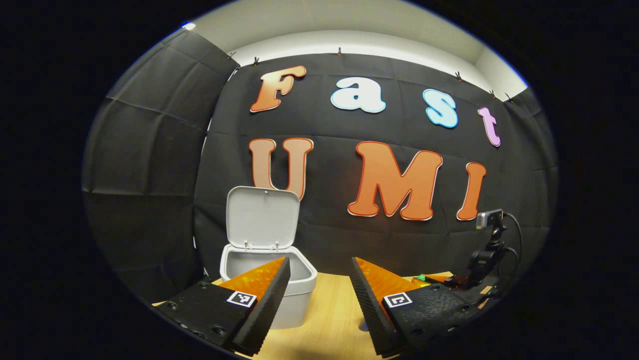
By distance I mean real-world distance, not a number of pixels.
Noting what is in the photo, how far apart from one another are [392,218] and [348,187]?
0.239m

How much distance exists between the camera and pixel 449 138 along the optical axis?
1.748 ft

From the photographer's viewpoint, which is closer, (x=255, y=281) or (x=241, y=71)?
(x=255, y=281)

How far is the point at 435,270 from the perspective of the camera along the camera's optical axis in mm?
569

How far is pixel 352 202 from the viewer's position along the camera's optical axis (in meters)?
0.624

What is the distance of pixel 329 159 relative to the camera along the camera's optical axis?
2.076 ft

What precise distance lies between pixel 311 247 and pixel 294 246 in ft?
0.276

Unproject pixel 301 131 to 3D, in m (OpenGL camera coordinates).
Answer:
(-0.076, 0.257, -0.663)

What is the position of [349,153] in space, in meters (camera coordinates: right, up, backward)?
(0.121, 0.134, -0.615)

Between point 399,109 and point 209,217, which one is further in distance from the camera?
point 209,217

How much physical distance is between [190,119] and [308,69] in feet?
2.303

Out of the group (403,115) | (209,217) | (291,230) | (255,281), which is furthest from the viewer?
(209,217)

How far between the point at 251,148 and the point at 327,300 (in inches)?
33.10

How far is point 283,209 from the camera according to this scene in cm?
45.0

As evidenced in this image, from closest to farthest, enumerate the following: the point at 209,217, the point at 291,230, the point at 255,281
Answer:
1. the point at 255,281
2. the point at 291,230
3. the point at 209,217

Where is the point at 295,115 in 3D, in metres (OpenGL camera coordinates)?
(-0.109, 0.361, -0.678)

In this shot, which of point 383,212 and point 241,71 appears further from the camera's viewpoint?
point 241,71

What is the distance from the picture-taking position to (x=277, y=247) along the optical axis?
0.455 meters

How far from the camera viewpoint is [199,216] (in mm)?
683

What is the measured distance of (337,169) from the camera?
628mm

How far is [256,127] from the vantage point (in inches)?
28.19

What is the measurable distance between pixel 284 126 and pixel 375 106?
0.427 metres

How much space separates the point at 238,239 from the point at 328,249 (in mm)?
413
